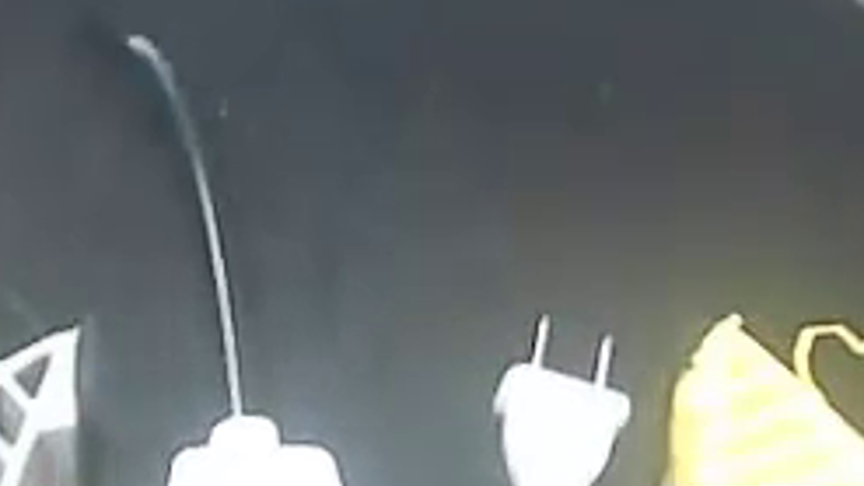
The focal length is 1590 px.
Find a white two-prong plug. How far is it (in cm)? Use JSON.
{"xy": [557, 421], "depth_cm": 29.9}
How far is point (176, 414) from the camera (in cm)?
29.8
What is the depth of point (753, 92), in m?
0.395
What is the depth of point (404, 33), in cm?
39.6
